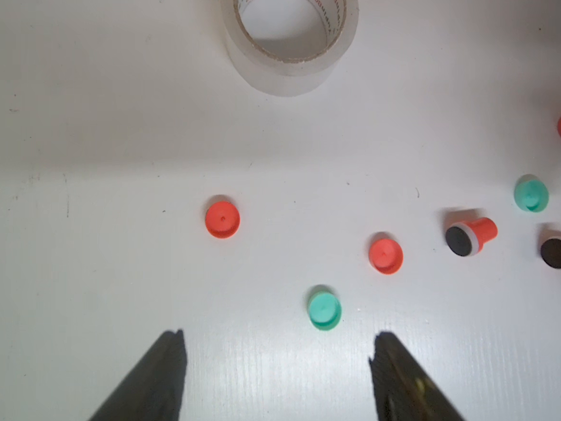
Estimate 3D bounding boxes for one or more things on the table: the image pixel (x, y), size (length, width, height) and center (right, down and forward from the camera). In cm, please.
red marker: [465, 238]; [3.9, 2.3, 2.5]; [15.3, 1.3, 26.3] cm
red plastic cap: [485, 229]; [2.2, 1.7, 2.1]; [16.2, 1.2, 26.6] cm

